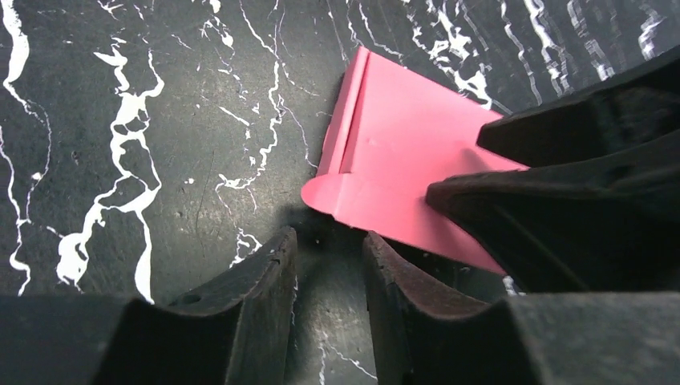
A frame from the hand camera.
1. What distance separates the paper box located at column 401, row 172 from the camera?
16.6 cm
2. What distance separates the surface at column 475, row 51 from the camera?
25.7 cm
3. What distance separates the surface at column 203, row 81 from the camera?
18.0 cm
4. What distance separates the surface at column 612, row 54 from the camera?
32.3 cm
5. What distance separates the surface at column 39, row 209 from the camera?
14.4 cm
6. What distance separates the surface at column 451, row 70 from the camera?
24.4 cm
